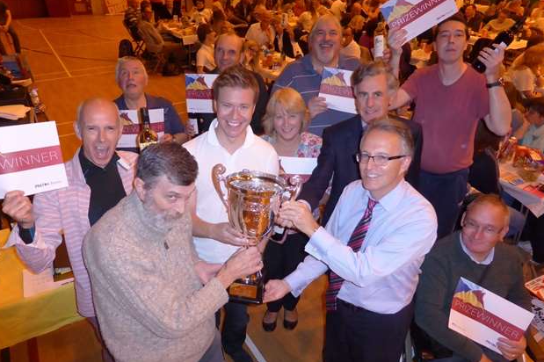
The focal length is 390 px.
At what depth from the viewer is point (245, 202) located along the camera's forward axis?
6.00 ft

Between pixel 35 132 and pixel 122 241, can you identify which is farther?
pixel 35 132

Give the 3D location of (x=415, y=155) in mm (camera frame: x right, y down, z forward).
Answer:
(1002, -181, 2701)

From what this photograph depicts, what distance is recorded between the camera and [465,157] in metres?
3.41

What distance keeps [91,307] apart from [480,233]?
95.2 inches

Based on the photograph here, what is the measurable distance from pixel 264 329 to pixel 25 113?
3332 mm

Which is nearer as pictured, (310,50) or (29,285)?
(29,285)

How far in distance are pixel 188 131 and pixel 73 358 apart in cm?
221

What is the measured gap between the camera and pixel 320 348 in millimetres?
3354

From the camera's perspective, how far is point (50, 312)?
7.76ft

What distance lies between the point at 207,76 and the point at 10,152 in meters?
2.23

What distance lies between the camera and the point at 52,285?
235 cm

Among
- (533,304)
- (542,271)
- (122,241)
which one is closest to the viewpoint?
(122,241)

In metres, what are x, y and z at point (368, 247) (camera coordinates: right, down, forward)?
(0.47, 0.33, 1.89)

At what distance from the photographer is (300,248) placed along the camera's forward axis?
3107mm

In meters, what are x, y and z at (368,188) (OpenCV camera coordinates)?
(0.49, 0.04, 1.95)

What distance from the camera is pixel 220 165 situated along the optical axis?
213 centimetres

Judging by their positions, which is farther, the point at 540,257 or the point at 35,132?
the point at 540,257

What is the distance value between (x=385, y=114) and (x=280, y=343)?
215 cm

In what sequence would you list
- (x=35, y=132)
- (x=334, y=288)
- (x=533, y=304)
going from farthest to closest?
(x=533, y=304)
(x=334, y=288)
(x=35, y=132)

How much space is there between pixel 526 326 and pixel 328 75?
236 centimetres

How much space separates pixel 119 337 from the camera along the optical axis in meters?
1.71

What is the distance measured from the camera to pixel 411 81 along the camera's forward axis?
3.53 metres
